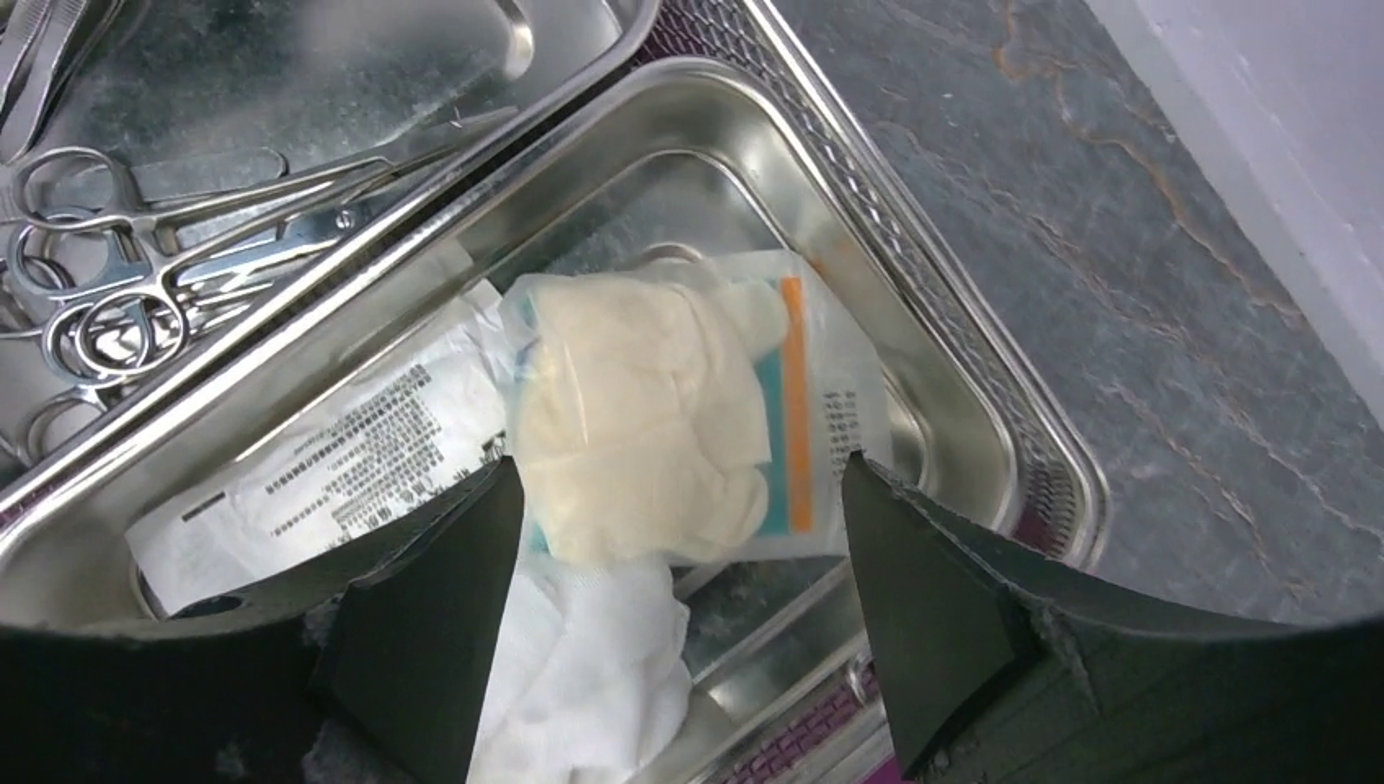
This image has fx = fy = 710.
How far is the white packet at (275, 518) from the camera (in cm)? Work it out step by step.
Real size ≈ 11.8 cm
Opposite edges: (157, 601), (488, 370)
Apparent size = √((488 - 157)² + (601 - 370)²) = 404 px
Depth = focal length · real size / apparent size = 710 · 11.8 / 404 = 20.7 cm
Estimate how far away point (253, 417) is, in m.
0.207
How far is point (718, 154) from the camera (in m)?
0.223
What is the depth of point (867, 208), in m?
0.199
